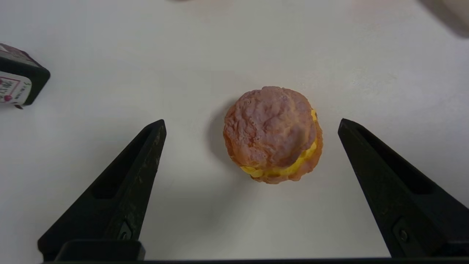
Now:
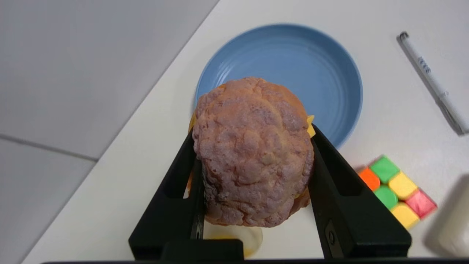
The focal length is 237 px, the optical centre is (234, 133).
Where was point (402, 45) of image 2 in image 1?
out of view
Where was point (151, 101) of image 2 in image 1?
out of view
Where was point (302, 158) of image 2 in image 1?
moved
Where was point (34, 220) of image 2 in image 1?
out of view
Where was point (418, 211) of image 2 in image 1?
out of view
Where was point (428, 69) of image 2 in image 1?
out of view
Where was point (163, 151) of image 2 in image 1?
out of view
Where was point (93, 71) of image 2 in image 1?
out of view
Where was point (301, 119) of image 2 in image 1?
moved
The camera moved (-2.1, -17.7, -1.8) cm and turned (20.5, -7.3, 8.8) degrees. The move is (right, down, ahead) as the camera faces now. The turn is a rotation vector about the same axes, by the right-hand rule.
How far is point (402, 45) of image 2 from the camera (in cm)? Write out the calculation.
In image 1: out of view, so can't triangulate
Estimated depth ≈ 29.1 cm
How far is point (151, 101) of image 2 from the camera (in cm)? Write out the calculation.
In image 1: out of view, so can't triangulate
Estimated depth ≈ 36.4 cm
